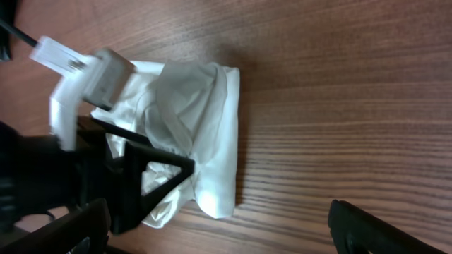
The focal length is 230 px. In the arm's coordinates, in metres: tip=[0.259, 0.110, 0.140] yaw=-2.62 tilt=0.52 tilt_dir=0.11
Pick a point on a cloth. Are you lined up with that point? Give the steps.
Cloth: pixel (176, 106)
Where the gripper would land: (295, 131)
Offset right in the image ≈ -0.111 m
Offset up in the image ≈ 0.022 m
Image right, in the arm's axes = (cos(yaw), sin(yaw)) = (cos(-2.62), sin(-2.62)) = (-0.867, -0.498)
Image up, in the arm's axes = (-sin(yaw), cos(yaw)) = (0.498, -0.867)
Move = offset right * image right + offset up * image up = -0.111 * (-0.867, -0.498) + 0.022 * (0.498, -0.867) = (0.107, 0.036) m
Goal = tip + move = (0.259, 0.110) + (0.107, 0.036) = (0.366, 0.146) m
Length of the move = sqrt(0.107^2 + 0.036^2) = 0.113 m
Lined up (within 0.02 m)? 0.113 >= 0.02, so no
